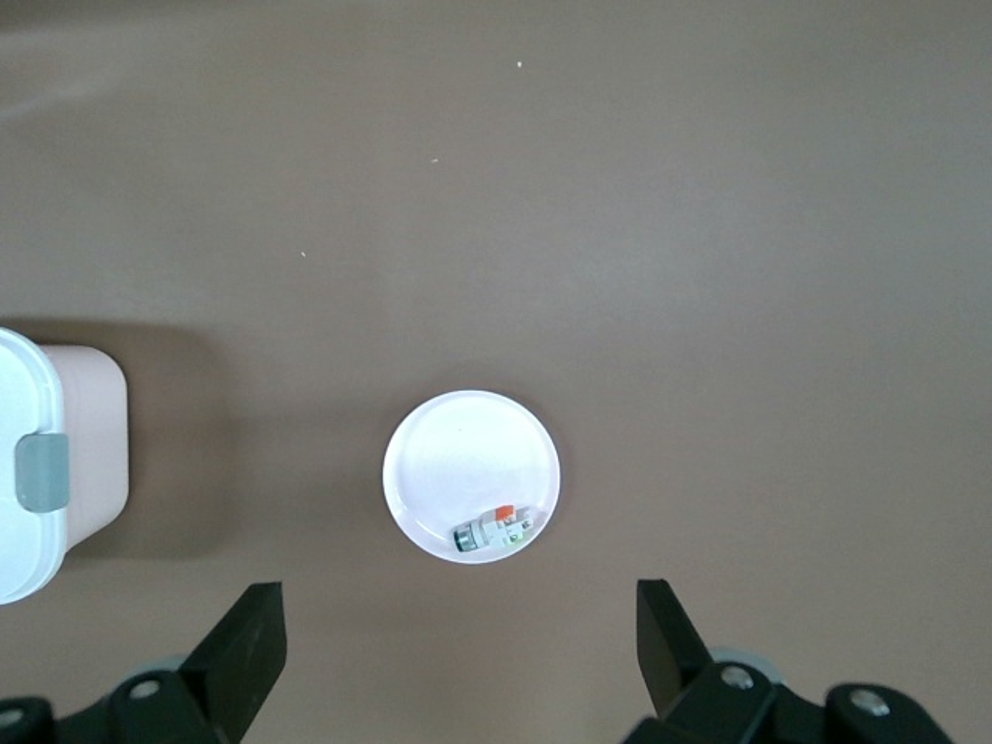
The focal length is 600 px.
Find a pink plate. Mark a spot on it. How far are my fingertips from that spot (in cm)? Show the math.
Where the fingertips would meet: at (460, 592), depth ≈ 16.4 cm
Pink plate: at (465, 459), depth ≈ 63.3 cm
Forward = object depth - fingertip depth = 63.3 - 16.4 = 46.9 cm
Right of the fingertips ≈ -2.5 cm
Down from the fingertips ≈ 3.0 cm
Straight-line distance = √(forward² + right² + down²) = √(46.9² + (-2.5)² + 3.0²) = 47.1 cm
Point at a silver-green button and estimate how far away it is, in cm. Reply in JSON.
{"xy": [498, 532], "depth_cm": 61.3}
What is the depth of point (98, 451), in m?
0.574
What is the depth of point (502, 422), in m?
0.628
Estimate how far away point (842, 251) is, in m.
0.610
